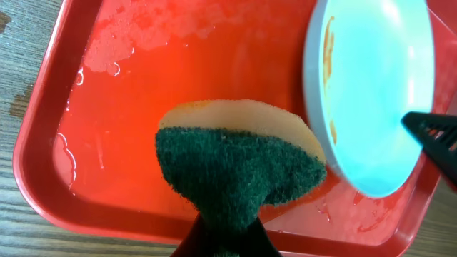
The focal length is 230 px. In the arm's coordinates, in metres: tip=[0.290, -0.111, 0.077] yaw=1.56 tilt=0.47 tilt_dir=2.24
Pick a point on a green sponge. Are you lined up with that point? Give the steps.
Green sponge: pixel (237, 170)
Going straight down, the gripper lands at: (184, 155)
Error right in the picture ≈ -0.004 m
Error up in the picture ≈ 0.026 m (measured parallel to the ground, though from here the point appears below the landing spot)
Picture right, in the arm's axes = (cos(yaw), sin(yaw)) = (cos(1.56), sin(1.56)) = (0.011, 1.000)
Picture up, in the arm's axes = (-sin(yaw), cos(yaw)) = (-1.000, 0.011)
Move = error right × picture right + error up × picture up = -0.004 × (0.011, 1.000) + 0.026 × (-1.000, 0.011) = (-0.026, -0.004) m
Target = tip + move = (0.290, -0.111) + (-0.026, -0.004) = (0.264, -0.115) m
Length of the move = √((-0.026)² + (-0.004)²) = 0.026 m
Lined up (within 0.02 m)? 0.026 ≥ 0.02, so no
